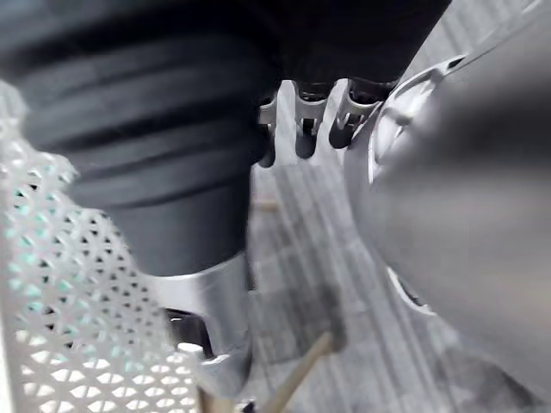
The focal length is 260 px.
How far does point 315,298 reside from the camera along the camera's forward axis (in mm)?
628

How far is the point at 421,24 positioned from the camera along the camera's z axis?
0.238ft

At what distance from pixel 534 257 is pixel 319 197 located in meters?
0.55

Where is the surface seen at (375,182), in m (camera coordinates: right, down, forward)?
(0.063, -0.018, 0.151)

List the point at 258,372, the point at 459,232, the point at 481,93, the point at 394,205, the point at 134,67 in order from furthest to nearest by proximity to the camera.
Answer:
the point at 258,372 > the point at 394,205 > the point at 459,232 > the point at 481,93 > the point at 134,67

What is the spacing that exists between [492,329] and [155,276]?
12.5 cm

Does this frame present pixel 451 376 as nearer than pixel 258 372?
Yes

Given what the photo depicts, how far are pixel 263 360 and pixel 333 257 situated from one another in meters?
0.34

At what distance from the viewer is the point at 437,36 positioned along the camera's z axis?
51.6cm

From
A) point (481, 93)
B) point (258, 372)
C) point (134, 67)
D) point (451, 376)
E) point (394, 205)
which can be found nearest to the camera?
point (134, 67)

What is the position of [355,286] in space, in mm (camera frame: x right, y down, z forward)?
(198, 163, 587)

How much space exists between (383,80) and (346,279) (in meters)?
0.55

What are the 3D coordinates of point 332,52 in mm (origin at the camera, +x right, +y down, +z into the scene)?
(19, -47, 76)

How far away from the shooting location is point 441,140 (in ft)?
0.35

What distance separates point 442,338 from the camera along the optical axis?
1.698 ft

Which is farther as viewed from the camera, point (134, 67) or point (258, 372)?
point (258, 372)

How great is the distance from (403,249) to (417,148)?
0.158 feet

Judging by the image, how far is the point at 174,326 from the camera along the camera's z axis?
0.07 meters

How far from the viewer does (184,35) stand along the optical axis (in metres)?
0.04

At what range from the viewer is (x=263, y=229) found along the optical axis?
0.69 m

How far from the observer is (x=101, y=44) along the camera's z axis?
4.0cm

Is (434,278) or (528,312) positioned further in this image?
(434,278)

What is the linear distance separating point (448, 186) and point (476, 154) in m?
0.01
